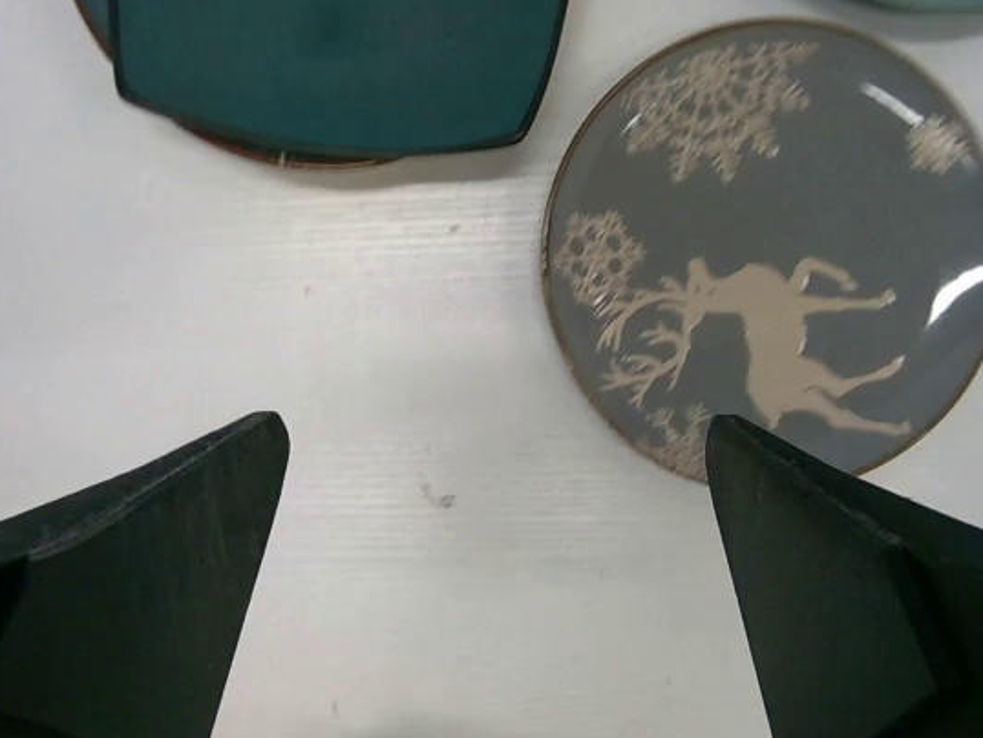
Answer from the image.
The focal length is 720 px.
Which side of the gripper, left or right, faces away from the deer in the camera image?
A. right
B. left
B

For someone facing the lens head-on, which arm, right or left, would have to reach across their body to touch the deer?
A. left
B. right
B

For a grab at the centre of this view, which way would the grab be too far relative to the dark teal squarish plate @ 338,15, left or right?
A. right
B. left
A

